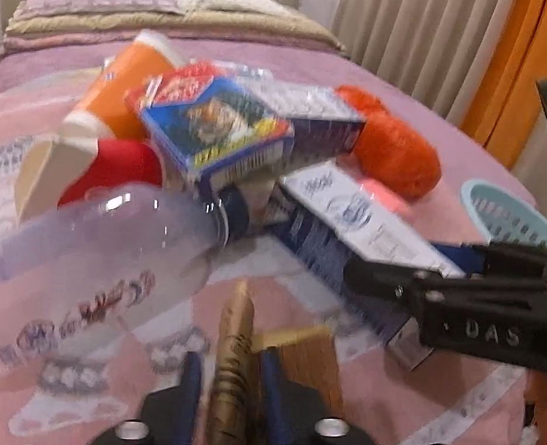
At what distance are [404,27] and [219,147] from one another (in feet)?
7.896

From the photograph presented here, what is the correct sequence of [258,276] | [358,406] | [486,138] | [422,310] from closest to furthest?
1. [422,310]
2. [358,406]
3. [258,276]
4. [486,138]

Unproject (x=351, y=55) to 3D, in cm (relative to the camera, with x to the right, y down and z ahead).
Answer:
(61.0, -127.8, 247.6)

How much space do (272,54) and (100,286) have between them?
5.127 feet

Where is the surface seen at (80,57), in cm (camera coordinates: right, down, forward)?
(-64.7, -60.6, 103.5)

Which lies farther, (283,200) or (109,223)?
(283,200)

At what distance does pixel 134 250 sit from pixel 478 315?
141mm

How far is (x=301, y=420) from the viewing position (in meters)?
0.081

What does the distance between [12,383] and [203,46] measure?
1.487 m

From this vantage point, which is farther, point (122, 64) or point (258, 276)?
point (122, 64)

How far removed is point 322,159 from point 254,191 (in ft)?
0.382

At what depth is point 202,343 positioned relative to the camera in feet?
0.542

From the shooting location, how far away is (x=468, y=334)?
11.2 centimetres

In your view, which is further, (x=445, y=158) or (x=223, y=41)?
(x=223, y=41)

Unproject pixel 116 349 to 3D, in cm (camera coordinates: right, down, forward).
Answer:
(-7.3, 5.8, 14.9)

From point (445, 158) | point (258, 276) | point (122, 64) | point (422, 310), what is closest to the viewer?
point (422, 310)

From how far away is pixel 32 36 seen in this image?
1.061 m

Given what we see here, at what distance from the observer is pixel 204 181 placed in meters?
0.169

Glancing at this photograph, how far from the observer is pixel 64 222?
13.0 centimetres

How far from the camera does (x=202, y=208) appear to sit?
0.178 metres

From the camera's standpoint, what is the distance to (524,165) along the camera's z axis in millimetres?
1552

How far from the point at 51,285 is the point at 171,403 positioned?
0.234 feet

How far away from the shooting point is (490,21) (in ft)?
4.901
